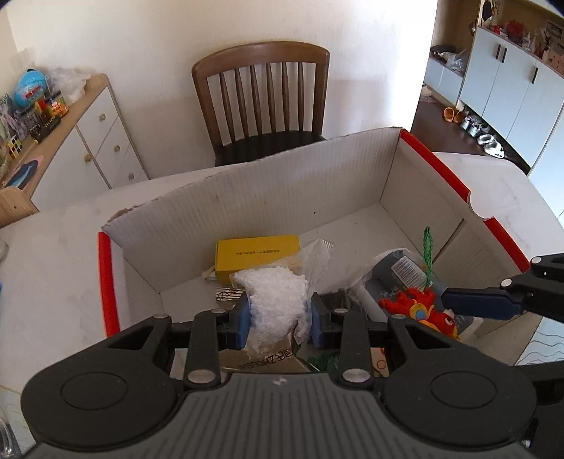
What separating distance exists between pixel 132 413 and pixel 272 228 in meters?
0.217

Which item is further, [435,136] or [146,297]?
[435,136]

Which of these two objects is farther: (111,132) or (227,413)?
(111,132)

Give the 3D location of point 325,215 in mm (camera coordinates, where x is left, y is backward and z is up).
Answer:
(-49, -274, 20)

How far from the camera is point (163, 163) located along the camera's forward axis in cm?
104.6

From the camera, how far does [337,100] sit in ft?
3.195

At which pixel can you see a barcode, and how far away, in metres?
(398, 272), 0.190 metres

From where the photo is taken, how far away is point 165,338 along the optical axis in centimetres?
8.0

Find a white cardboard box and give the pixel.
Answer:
[275,191]

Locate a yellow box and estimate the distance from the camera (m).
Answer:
[257,252], 0.214 m

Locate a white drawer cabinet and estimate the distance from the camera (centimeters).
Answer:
(95, 141), 62.5 centimeters

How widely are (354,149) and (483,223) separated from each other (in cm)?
13.0

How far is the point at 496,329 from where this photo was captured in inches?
6.56

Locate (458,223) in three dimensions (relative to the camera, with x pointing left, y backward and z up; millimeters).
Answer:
(-158, -193, 10)

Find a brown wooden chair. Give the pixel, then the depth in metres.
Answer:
(270, 51), 0.709 metres

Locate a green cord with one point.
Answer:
(428, 254)

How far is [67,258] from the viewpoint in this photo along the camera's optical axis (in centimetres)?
27.7

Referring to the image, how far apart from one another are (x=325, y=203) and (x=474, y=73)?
2.464m

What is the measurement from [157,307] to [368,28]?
1071mm

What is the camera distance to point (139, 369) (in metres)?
0.057

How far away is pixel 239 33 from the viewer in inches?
27.07

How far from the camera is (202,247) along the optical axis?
0.227 meters

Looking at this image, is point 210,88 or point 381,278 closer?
point 381,278
